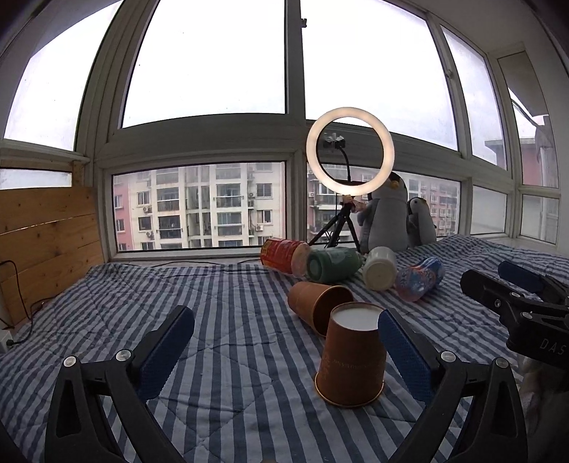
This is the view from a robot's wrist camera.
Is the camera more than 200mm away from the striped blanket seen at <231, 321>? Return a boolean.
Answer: true
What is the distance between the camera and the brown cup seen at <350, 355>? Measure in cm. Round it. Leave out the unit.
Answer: 15
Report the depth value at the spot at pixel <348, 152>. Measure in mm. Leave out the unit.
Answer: 681
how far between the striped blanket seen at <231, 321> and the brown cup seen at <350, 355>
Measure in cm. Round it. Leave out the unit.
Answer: 22
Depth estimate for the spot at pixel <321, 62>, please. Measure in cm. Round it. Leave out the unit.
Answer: 69
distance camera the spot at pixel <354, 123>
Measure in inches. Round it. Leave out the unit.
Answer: 28
